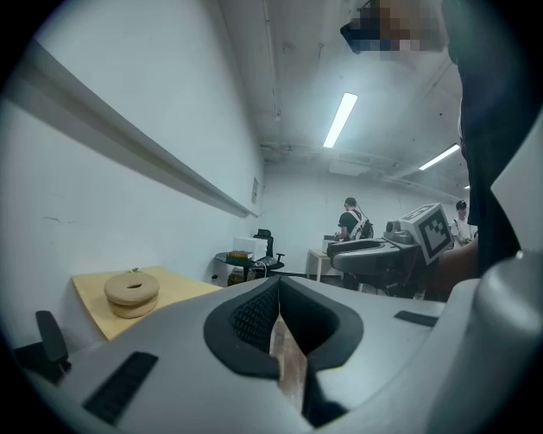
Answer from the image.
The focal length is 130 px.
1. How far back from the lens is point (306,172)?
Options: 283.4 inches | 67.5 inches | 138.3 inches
138.3 inches
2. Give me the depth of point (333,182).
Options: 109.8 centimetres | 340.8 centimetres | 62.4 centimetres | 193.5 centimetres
340.8 centimetres
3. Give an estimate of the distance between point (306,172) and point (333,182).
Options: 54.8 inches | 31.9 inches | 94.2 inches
31.9 inches
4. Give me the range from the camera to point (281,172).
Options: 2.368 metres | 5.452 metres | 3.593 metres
3.593 metres
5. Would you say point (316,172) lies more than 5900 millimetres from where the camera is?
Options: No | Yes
No
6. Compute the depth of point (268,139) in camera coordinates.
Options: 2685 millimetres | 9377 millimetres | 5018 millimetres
2685 millimetres
